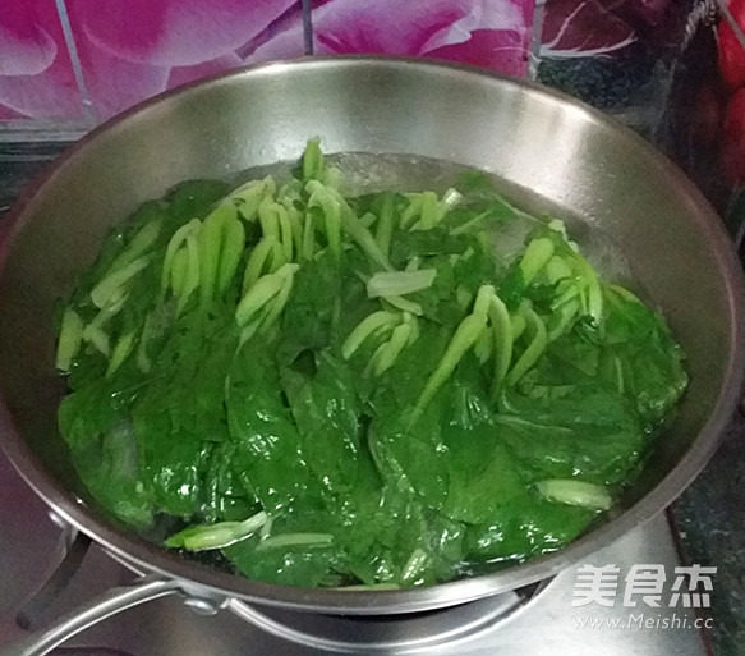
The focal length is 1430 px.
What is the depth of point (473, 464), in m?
0.609
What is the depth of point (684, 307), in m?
0.679
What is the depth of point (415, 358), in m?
0.640
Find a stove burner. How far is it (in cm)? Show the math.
Pixel: (389, 625)
Opposite edges: (238, 615), (550, 582)
Apparent size = √((550 - 238)² + (615 - 582)²) = 314 px
True size ≈ 13.5 cm
Distance from the camera = focal length × true size / apparent size = 1430 × 13.5 / 314 = 61.5 cm
